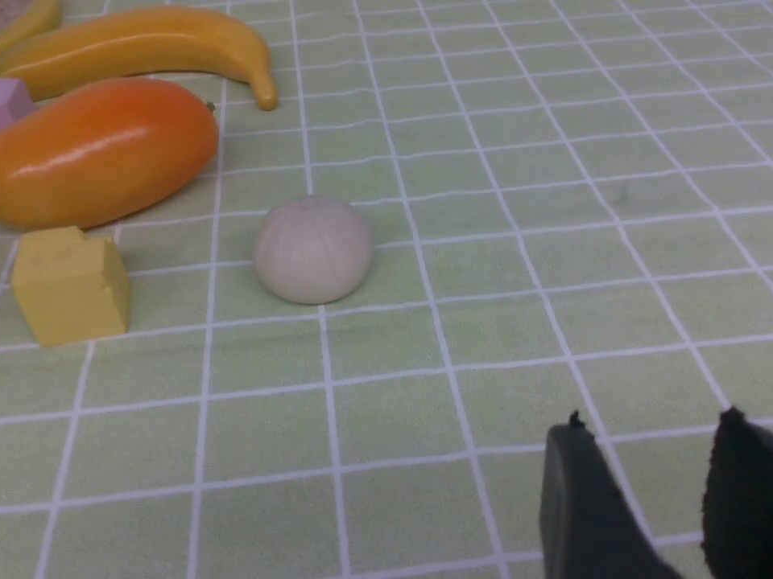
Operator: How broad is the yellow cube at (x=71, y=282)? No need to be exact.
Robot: approx. 5 centimeters
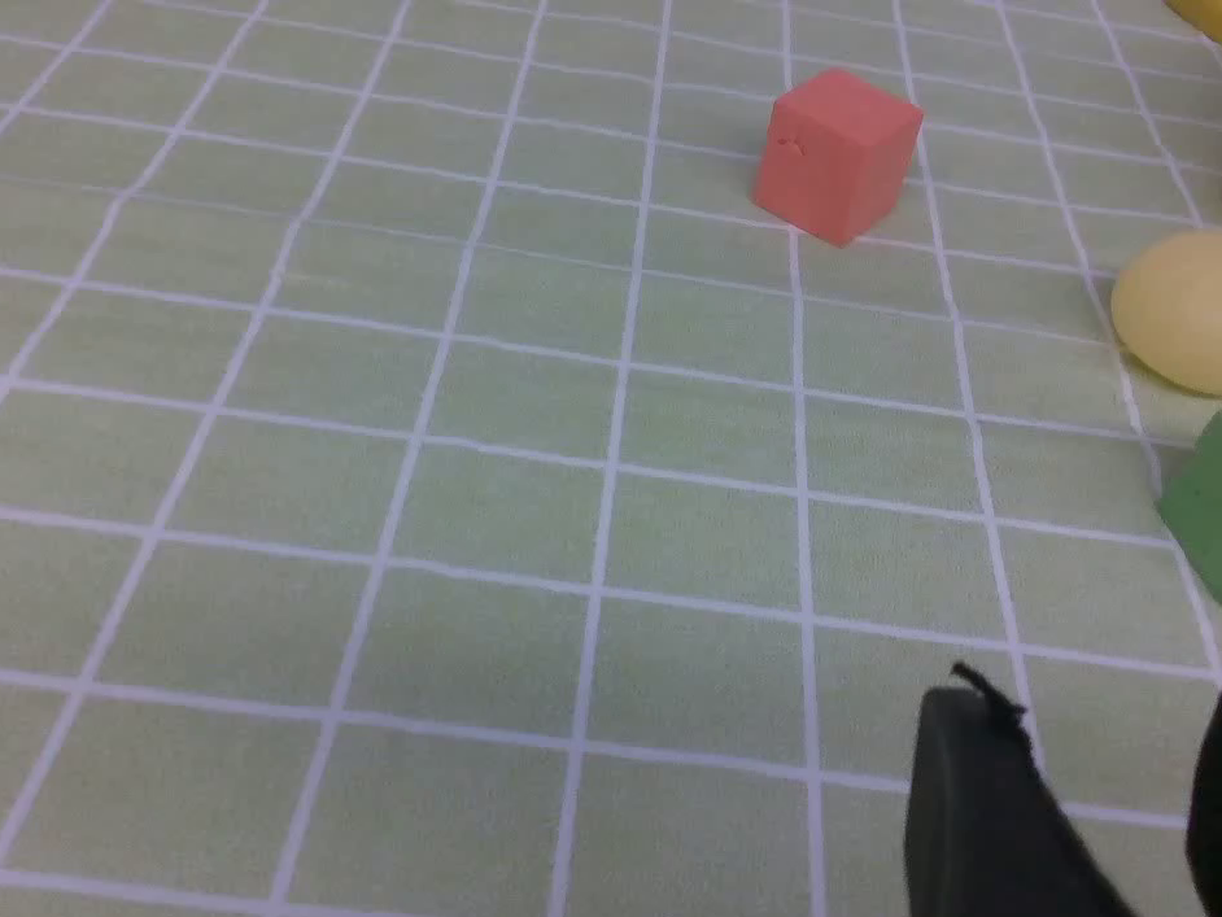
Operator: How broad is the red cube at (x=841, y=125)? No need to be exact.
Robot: approx. 5 centimeters
